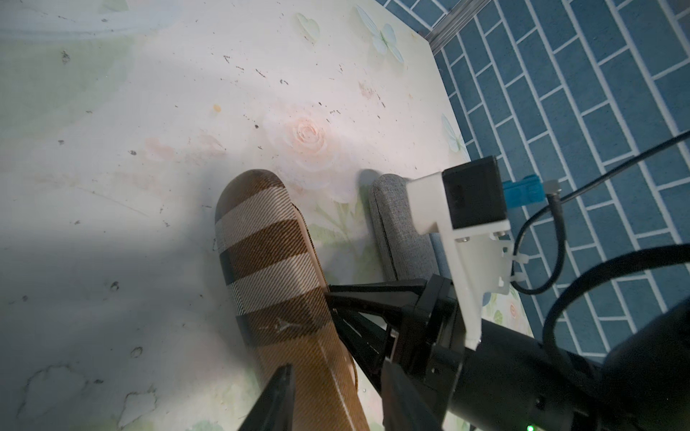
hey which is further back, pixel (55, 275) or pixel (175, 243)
pixel (175, 243)
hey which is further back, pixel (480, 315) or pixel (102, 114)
pixel (102, 114)
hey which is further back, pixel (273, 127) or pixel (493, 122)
pixel (493, 122)
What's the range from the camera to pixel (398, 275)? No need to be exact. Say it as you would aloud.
twenty-five centimetres
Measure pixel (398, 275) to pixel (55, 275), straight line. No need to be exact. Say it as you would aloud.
twenty-four centimetres
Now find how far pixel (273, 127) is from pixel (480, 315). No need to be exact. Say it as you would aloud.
twenty-one centimetres
